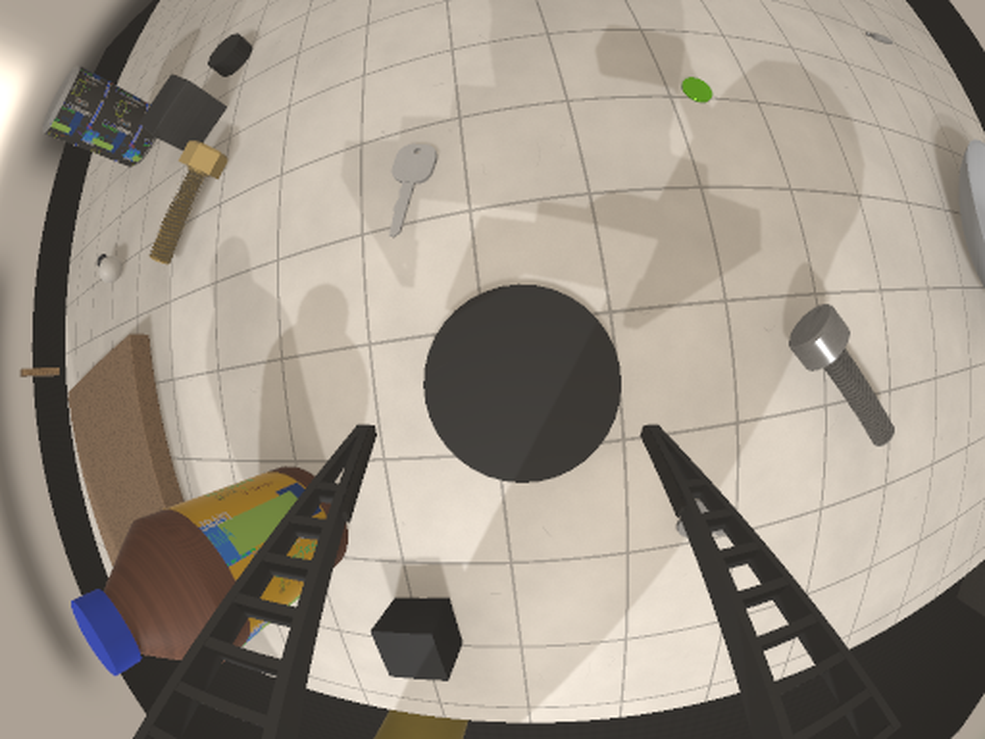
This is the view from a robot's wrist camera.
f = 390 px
[INFO] fingertip-to-block @ [418, 637] lateral offset: 4.2 cm to the left
[INFO] fingertip-to-cube @ [181, 112] lateral offset: 23.3 cm to the left
[INFO] fingertip-to-bolt @ [843, 370] lateral offset: 15.9 cm to the right
[INFO] fingertip-to-bolt @ [199, 168] lateral offset: 20.1 cm to the left
[INFO] fingertip-to-bottle lateral offset: 11.2 cm to the left
[INFO] fingertip-to-coaster @ [522, 383] lateral offset: 0.8 cm to the right
[INFO] shift to point the fingers at the key @ [410, 176]: 4.6 cm to the left and 7.5 cm up
